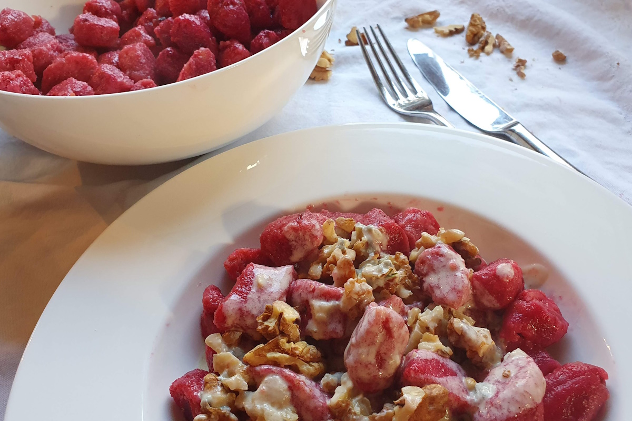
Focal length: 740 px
In the real world, how wide is the silver knife in cm? No need to be exact. Leave out the unit.
2
How wide does the silver fork measure in cm? No need to be exact. Leave out the unit.
2
What's the distance from my viewpoint to the silver knife in cm? No need to be exact. Leave out the unit.
48
